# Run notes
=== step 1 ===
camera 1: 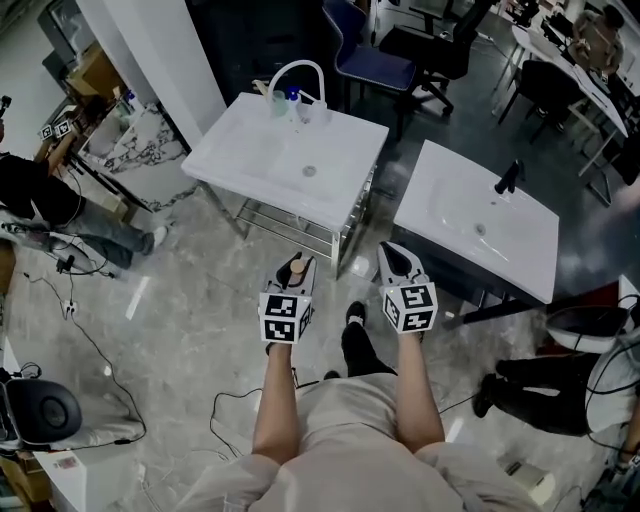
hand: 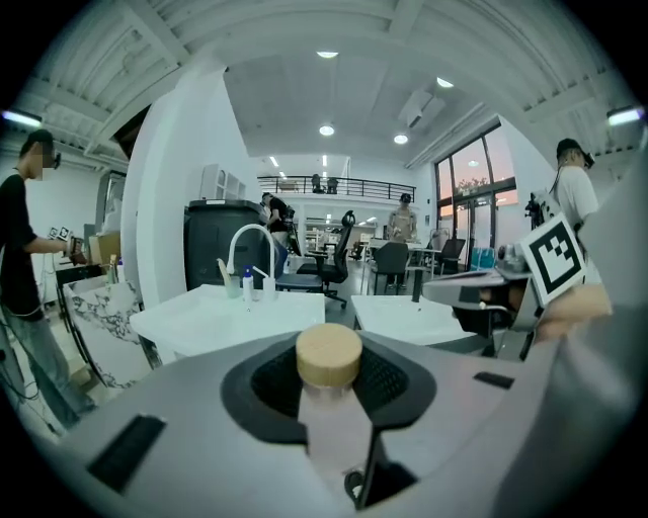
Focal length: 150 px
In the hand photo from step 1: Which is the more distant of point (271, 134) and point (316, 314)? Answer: point (271, 134)
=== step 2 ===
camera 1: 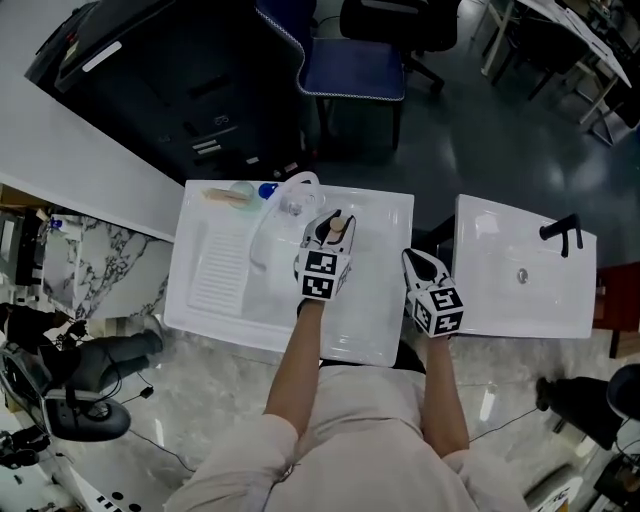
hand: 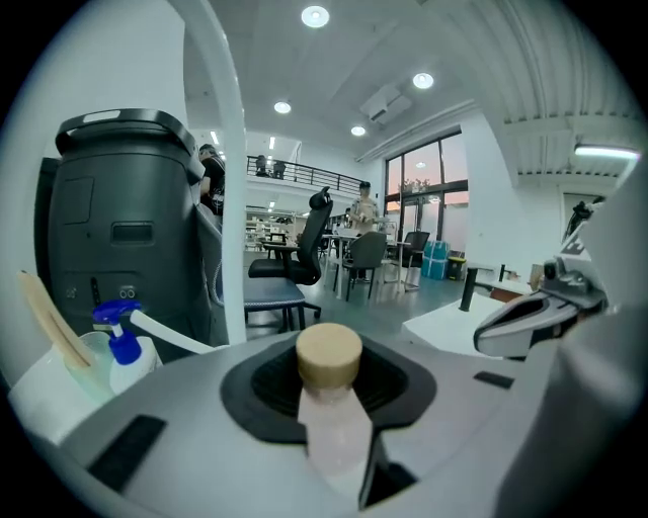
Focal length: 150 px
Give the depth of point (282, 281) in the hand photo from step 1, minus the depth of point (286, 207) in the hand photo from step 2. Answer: -13 feet
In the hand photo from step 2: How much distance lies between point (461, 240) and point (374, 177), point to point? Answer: 13 feet
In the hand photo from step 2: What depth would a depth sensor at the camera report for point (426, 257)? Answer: 11 feet
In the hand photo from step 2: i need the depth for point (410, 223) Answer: 16 feet
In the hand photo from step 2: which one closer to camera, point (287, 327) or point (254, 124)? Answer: point (287, 327)
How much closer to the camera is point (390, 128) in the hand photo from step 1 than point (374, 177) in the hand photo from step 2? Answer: 5 feet
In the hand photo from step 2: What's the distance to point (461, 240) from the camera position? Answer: 11 feet
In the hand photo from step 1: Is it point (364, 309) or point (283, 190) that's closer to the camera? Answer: point (364, 309)
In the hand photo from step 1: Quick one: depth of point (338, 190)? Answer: 19 feet
